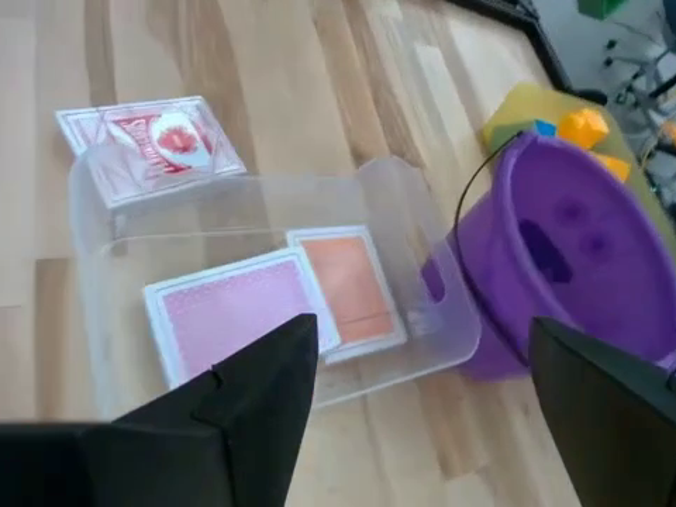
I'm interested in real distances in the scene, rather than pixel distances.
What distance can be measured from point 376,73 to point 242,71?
150mm

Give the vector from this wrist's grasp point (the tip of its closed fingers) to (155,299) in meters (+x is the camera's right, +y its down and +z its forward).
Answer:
(-0.115, 0.005, 0.141)

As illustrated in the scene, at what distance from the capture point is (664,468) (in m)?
0.058

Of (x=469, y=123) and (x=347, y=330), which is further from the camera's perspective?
(x=469, y=123)

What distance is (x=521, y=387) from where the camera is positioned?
371 mm

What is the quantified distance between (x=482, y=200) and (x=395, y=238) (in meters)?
0.081

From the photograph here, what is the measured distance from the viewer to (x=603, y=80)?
10.124ft

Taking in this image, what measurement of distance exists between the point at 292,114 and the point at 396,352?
21.4 centimetres

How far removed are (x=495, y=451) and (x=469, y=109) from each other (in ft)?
1.231

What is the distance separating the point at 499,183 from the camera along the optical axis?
25.2 cm

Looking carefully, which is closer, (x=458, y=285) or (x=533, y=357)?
(x=533, y=357)

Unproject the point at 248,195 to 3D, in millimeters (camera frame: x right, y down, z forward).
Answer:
(-62, -42, 334)

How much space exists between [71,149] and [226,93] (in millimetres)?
123

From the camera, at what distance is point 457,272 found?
278 millimetres

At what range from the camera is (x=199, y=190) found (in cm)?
30.5

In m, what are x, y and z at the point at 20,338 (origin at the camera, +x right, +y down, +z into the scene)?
(-0.154, 0.042, 0.238)

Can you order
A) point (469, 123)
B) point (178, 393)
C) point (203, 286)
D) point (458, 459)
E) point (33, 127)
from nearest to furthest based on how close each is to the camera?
point (178, 393)
point (203, 286)
point (33, 127)
point (458, 459)
point (469, 123)

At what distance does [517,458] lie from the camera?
1.106 ft

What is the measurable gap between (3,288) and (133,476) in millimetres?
250

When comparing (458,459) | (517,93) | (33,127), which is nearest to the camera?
(33,127)

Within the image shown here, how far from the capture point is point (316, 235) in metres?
0.317

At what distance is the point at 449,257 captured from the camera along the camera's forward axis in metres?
0.285

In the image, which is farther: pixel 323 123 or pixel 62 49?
pixel 323 123

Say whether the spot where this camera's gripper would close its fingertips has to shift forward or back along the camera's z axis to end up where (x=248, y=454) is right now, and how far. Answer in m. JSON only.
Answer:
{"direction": "back", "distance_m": 0.039}

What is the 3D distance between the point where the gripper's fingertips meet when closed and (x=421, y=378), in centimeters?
23.8

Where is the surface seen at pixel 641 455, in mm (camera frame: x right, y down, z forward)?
(45, 30, 63)

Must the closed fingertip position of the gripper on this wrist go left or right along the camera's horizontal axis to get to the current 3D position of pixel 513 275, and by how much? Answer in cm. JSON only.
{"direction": "right", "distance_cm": 7.4}
